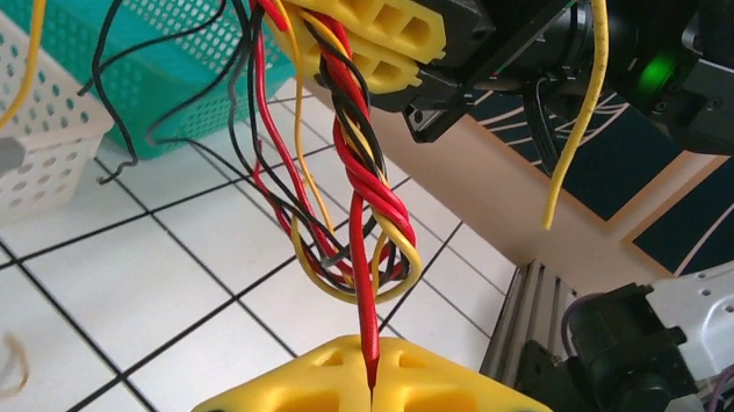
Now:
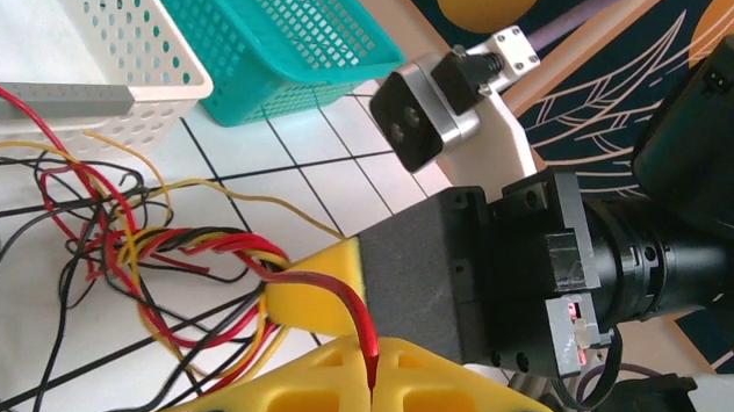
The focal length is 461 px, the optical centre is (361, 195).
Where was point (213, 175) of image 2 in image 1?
[142, 210]
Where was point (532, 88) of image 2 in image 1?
hidden
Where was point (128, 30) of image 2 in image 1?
[13, 83]
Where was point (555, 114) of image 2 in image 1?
hidden
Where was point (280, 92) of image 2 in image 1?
[192, 111]
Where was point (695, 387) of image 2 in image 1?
[651, 290]
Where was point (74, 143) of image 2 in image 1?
out of view
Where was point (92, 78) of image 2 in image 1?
out of view
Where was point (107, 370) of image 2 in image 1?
out of view
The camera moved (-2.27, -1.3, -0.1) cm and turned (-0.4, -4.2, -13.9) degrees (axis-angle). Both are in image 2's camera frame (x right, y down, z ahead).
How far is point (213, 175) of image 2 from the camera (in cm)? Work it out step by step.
Same point in image 1: (142, 210)
Lens distortion: small
Corrected for the turn = (142, 210) rotated by (0.4, 4.2, 13.9) degrees = (185, 159)
Disparity in x = 185 − 213 = -28 px
Pixels from centre = 185 − 361 = -176 px
Depth = (focal length × move right − pixels from centre × move ahead) ÷ disparity = (461 × (-2.27) − (-176) × (-0.1)) ÷ (-28) = (-1046.47 − 17.6) ÷ (-28) = -1064.07 ÷ (-28) = 38.0 cm
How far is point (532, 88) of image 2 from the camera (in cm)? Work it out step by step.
Same point in image 1: hidden, so can't triangulate
Estimated depth ≈ 67.0 cm
